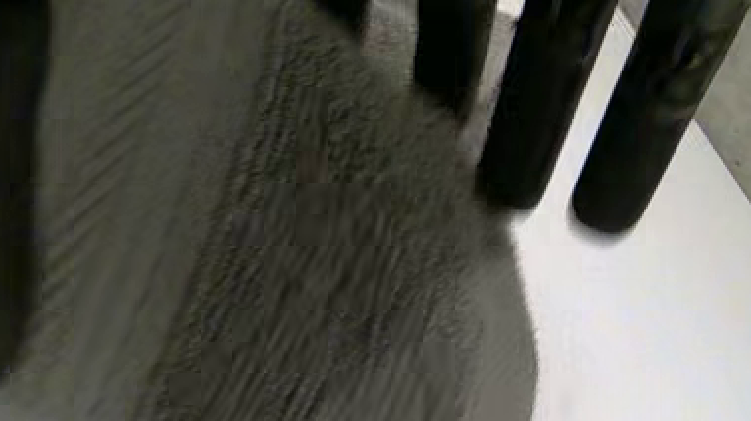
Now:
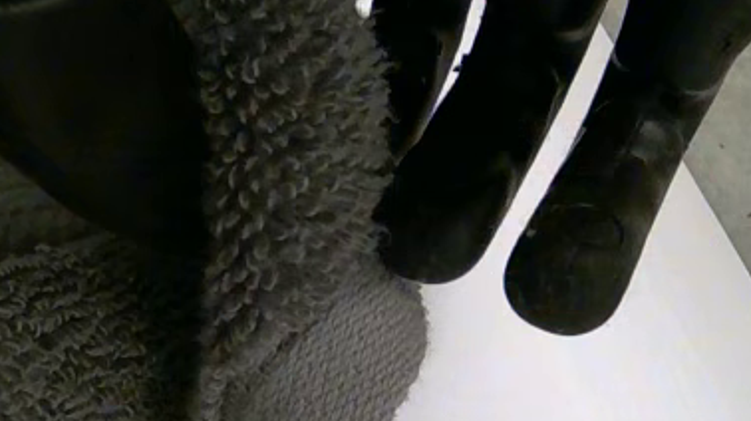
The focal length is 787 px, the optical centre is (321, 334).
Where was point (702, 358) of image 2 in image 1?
out of view
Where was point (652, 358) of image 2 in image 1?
out of view
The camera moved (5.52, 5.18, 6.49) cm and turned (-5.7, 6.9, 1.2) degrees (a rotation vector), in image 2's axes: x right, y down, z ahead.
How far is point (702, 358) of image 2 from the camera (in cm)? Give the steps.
Match in image 1: out of view, so can't triangulate
Depth ~ 34.3 cm
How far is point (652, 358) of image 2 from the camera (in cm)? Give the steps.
Match in image 1: out of view, so can't triangulate
Depth ~ 29.9 cm
